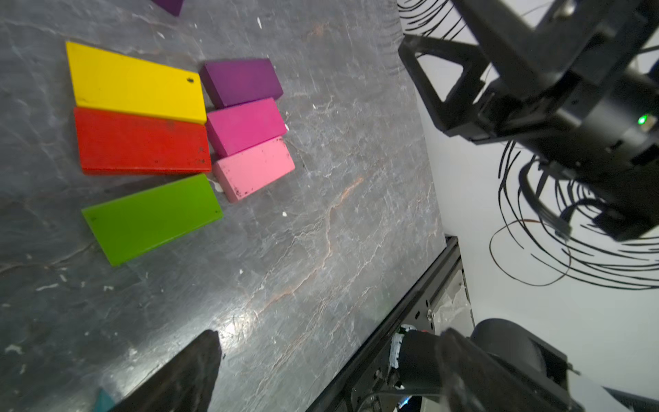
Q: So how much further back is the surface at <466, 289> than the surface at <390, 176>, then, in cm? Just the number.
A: 17.2
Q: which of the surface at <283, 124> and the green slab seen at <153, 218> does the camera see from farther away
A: surface at <283, 124>
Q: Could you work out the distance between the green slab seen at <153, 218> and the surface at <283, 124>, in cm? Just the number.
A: 11.7
